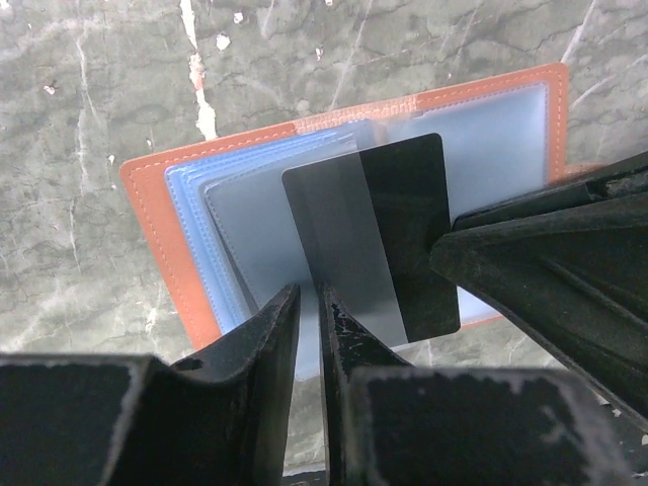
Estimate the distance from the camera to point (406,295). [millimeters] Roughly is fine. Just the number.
162
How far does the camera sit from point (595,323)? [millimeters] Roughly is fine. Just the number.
111
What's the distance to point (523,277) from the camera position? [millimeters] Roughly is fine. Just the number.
120
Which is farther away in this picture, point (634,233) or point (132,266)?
point (132,266)
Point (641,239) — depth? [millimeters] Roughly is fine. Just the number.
98
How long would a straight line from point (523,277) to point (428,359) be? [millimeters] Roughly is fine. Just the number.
85
